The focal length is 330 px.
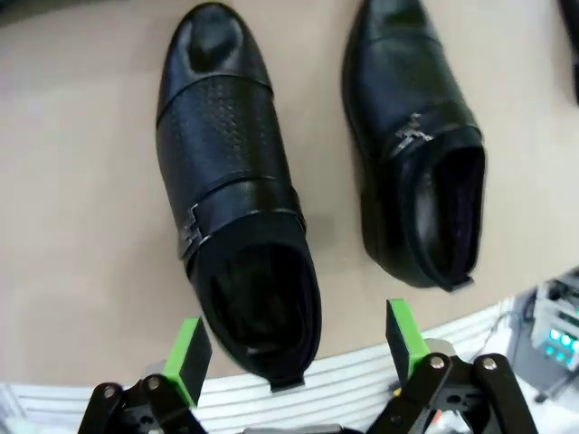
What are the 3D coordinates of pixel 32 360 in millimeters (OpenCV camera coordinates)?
(-257, 137, 231)

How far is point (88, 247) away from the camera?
231mm

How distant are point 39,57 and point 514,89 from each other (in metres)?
0.505

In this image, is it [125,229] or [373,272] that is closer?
[125,229]

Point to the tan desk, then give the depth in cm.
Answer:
[81, 227], 22.7 cm

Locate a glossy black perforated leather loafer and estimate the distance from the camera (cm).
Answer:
[226, 155], 18.7 cm

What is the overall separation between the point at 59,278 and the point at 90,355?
0.081 meters

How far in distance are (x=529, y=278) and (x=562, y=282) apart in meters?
2.028

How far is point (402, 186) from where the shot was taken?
0.723 feet

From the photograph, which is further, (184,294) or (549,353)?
(549,353)

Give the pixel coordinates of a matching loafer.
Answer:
(408, 108)

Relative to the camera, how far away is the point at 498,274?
373 millimetres

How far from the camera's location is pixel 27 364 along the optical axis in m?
0.230

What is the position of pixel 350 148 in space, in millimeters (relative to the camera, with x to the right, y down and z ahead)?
(51, -64, 277)

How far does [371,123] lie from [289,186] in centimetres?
9.3

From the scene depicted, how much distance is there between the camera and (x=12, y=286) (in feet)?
0.703

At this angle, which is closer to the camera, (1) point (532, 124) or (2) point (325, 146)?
(2) point (325, 146)

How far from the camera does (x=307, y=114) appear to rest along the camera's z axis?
10.23 inches

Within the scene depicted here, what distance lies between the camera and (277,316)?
0.688 ft

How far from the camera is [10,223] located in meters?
0.205
